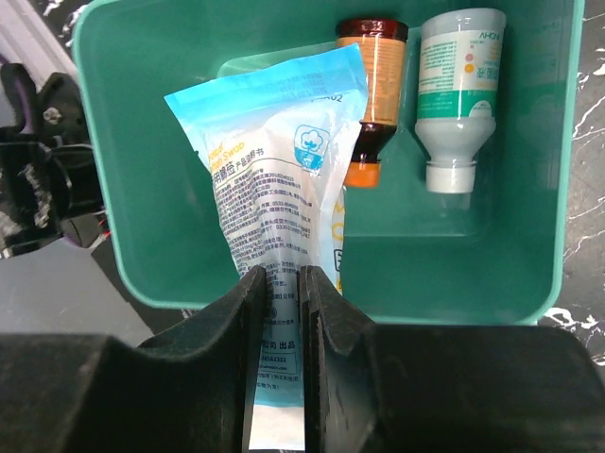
How much distance separates the camera from the spot at (520, 60)?
roughly 0.177 meters
how far away is the spot at (458, 411) from the camera in this shot
roughly 0.030 meters
camera to the spot at (104, 109) distance pls
roughly 0.195 meters
As seen in the photo, which lies farther from the camera: the spot at (216, 310) or the spot at (148, 199)?
the spot at (148, 199)
